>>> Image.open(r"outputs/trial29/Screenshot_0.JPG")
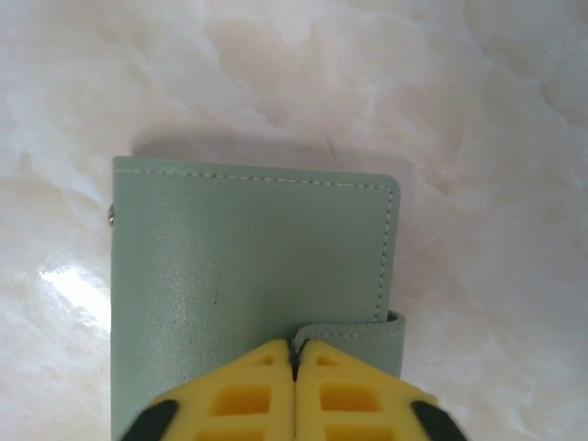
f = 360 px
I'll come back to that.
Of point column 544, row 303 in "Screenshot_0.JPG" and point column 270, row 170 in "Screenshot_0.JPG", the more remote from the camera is point column 544, row 303 in "Screenshot_0.JPG".
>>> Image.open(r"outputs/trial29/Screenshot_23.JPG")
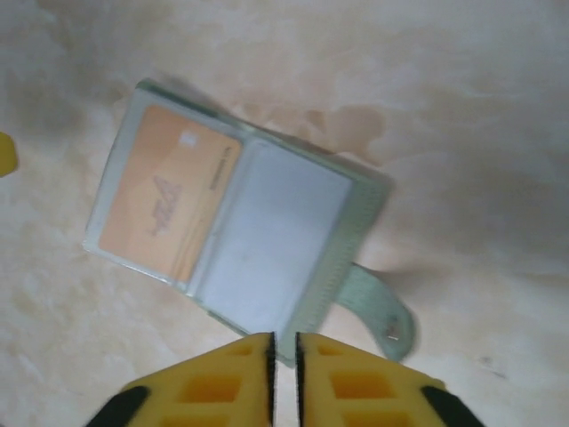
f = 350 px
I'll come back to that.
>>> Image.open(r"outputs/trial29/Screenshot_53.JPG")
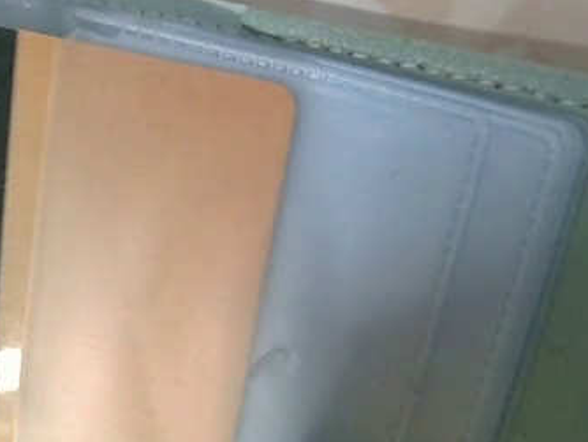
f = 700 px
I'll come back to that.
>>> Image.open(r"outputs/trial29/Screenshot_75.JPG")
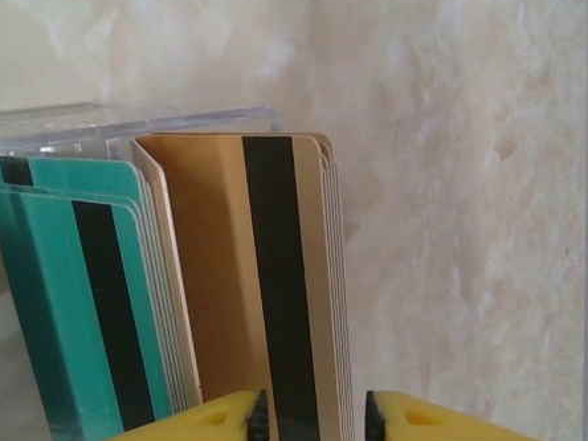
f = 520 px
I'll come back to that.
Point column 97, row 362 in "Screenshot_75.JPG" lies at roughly 115 mm from the camera.
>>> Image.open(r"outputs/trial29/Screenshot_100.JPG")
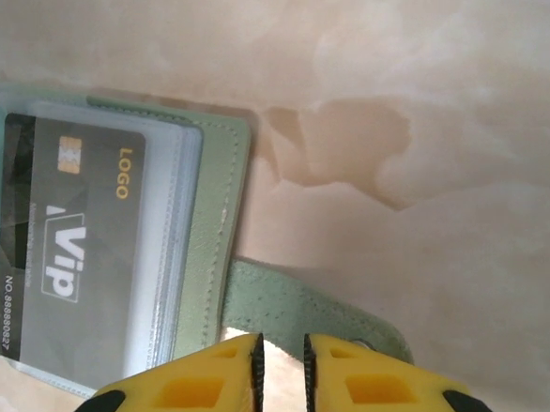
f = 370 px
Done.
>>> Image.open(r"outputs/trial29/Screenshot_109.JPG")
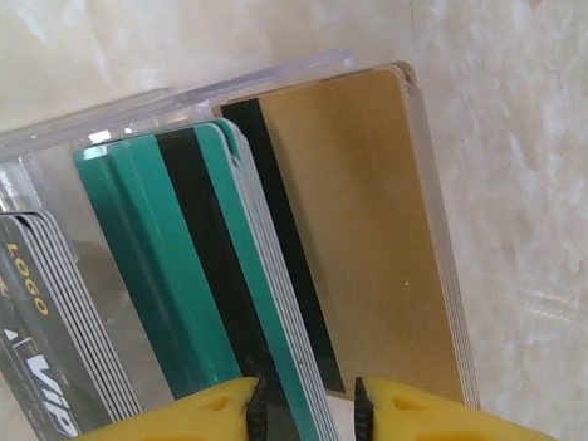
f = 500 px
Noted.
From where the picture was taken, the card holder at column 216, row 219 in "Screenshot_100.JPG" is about 108 mm away.
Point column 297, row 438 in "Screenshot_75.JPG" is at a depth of 123 mm.
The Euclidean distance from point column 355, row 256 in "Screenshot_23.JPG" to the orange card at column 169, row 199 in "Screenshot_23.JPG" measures 104 mm.
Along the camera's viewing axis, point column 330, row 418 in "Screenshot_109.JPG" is 114 mm out.
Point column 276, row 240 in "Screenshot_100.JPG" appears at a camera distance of 109 mm.
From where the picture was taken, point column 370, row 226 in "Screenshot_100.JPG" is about 101 mm away.
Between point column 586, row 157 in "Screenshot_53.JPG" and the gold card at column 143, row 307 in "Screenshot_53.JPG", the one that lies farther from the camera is the gold card at column 143, row 307 in "Screenshot_53.JPG".
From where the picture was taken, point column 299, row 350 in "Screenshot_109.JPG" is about 106 mm away.
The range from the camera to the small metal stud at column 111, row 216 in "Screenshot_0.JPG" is 100 mm.
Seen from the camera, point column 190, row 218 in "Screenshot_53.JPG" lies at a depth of 88 mm.
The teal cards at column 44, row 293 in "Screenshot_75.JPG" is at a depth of 121 mm.
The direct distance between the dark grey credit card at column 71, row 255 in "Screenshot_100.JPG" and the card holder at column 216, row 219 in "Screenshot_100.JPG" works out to 54 mm.
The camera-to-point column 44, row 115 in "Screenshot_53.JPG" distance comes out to 89 mm.
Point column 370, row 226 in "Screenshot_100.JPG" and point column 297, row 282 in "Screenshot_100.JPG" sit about 27 mm from each other.
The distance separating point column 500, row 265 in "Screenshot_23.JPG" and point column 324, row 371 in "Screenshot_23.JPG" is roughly 123 mm.
